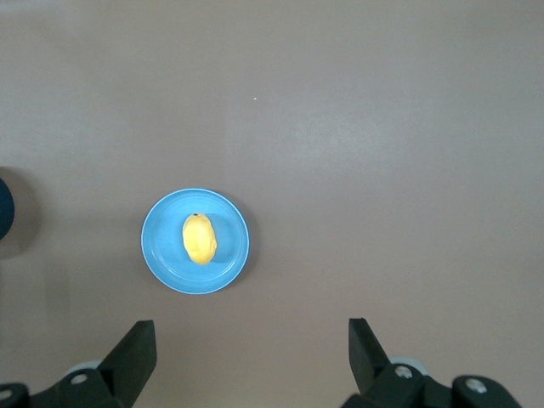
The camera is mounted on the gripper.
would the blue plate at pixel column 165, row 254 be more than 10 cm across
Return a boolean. True
